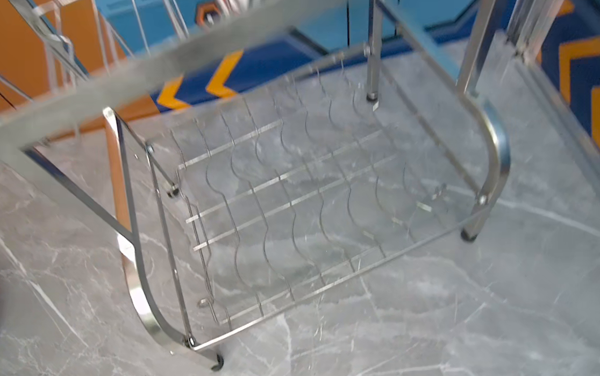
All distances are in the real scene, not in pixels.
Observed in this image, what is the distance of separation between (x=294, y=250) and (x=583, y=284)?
0.304 m

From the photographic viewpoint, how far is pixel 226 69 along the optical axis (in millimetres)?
574

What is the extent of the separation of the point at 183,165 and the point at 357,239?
0.894ft

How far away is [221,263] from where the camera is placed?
1.437 ft

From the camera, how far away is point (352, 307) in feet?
1.278

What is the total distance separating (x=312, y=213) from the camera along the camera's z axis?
457 mm

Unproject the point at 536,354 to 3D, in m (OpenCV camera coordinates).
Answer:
(0.227, 0.151, 0.343)

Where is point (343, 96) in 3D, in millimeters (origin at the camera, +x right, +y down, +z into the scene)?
(63, -123, 553)

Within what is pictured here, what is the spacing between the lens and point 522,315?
364 millimetres

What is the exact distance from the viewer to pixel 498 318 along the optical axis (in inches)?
14.37

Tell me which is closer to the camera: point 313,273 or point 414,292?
point 414,292

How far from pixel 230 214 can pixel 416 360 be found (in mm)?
271

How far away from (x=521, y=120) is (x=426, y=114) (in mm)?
118

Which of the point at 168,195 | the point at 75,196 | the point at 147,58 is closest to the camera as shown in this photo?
the point at 147,58

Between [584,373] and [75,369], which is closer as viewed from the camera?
[584,373]

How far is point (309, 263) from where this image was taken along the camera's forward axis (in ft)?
1.388

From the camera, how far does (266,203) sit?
474 millimetres

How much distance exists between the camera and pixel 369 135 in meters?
0.509

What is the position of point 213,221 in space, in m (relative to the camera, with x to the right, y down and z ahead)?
(-0.115, 0.043, 0.471)

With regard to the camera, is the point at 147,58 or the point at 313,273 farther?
the point at 313,273

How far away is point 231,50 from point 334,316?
0.324 meters

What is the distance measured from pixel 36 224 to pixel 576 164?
0.717m

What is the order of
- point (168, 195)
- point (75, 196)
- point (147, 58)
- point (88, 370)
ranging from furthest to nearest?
point (168, 195) → point (88, 370) → point (75, 196) → point (147, 58)
